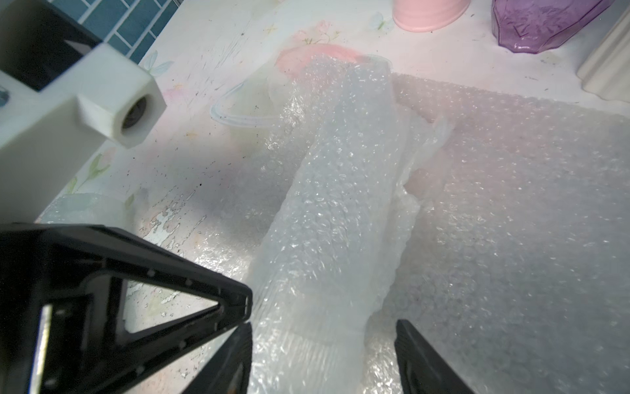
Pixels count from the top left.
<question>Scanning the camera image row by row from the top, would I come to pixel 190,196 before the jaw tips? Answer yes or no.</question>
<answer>Yes.</answer>
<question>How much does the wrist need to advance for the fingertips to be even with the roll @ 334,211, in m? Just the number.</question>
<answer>0.062</answer>
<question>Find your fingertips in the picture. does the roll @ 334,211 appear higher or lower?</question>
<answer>Higher.</answer>
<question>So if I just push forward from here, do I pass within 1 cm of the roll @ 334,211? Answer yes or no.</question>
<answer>No.</answer>
